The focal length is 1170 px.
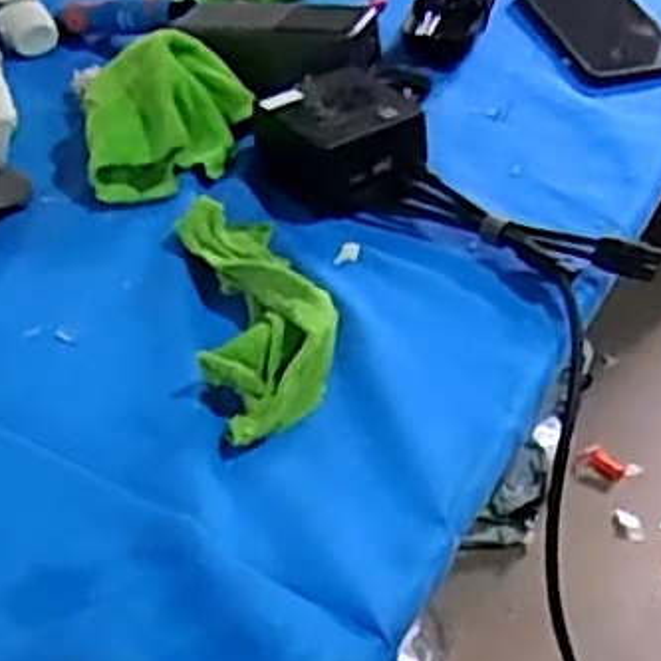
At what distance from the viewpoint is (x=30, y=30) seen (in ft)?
2.73

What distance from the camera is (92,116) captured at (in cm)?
67.8

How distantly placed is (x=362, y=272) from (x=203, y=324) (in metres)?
0.09

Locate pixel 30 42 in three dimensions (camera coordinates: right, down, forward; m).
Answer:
(-0.212, -0.205, 0.835)

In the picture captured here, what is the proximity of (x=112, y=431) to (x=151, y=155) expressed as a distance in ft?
0.67

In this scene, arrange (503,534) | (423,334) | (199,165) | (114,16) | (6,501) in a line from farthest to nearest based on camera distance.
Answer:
(503,534)
(114,16)
(199,165)
(423,334)
(6,501)

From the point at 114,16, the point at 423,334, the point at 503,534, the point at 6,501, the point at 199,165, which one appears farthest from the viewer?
the point at 503,534

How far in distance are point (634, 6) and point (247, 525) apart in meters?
0.53

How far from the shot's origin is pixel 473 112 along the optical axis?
73.5 cm

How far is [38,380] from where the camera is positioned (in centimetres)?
56.4

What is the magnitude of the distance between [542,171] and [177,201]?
0.698 feet

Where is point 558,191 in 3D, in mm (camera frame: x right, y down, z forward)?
(131, -80, 661)

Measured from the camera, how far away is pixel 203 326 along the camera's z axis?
0.58m

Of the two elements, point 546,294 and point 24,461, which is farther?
point 546,294

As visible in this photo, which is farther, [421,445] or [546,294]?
[546,294]

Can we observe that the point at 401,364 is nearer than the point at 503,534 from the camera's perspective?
Yes

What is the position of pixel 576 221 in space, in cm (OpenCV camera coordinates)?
(13.5, -6.0, 62.9)

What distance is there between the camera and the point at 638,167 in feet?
2.22

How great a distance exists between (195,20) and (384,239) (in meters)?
0.21

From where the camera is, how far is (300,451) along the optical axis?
1.669 ft

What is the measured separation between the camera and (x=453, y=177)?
66.0cm

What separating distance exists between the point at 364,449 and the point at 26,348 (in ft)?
0.61

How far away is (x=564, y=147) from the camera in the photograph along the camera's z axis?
0.70 meters
